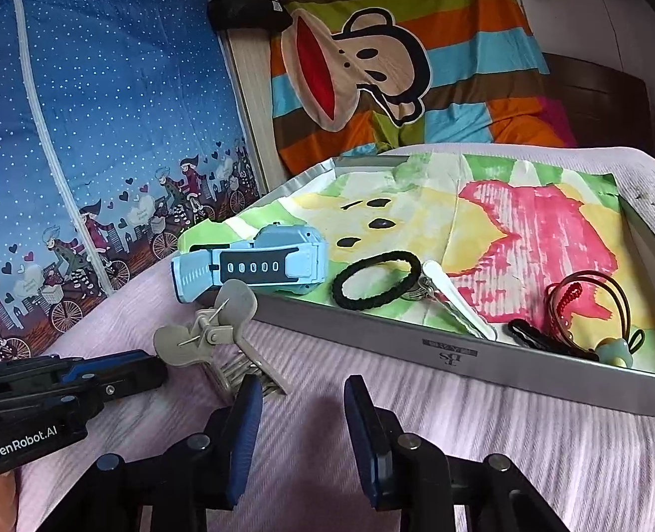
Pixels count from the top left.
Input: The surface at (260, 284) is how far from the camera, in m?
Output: 0.158 m.
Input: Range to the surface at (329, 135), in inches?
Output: 48.0 in.
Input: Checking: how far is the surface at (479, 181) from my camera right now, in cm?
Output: 28.1 cm.
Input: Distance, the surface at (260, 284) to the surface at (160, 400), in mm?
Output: 85 mm.
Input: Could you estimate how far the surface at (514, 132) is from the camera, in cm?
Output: 92.8 cm.
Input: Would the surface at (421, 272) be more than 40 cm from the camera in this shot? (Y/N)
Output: N.
